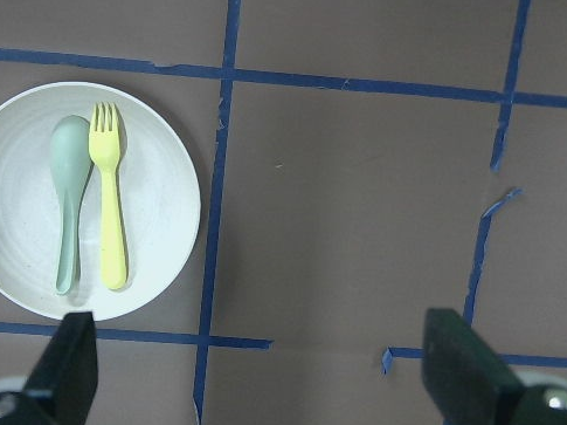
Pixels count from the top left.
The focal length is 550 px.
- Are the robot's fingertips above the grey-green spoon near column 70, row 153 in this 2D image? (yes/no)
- No.
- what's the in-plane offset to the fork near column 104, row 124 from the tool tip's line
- Shift it 0.109 meters to the left and 0.034 meters up.
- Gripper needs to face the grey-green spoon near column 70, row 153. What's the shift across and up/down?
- Go 0.137 meters to the left and 0.011 meters up.
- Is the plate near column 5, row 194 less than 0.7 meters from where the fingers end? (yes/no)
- Yes.
